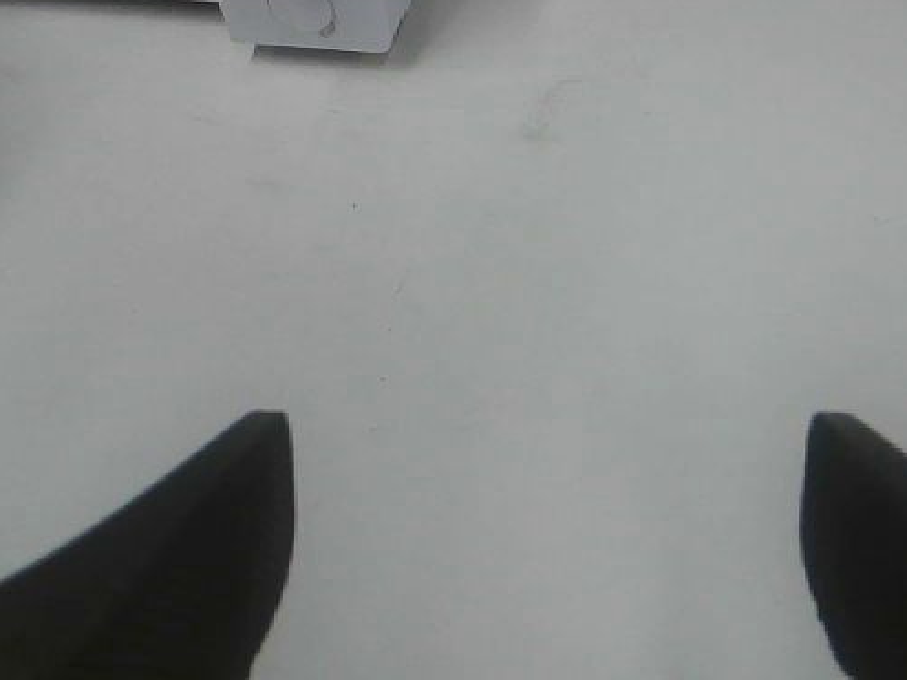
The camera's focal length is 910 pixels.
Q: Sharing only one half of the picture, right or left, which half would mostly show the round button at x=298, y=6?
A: left
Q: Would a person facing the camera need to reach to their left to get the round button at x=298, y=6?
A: no
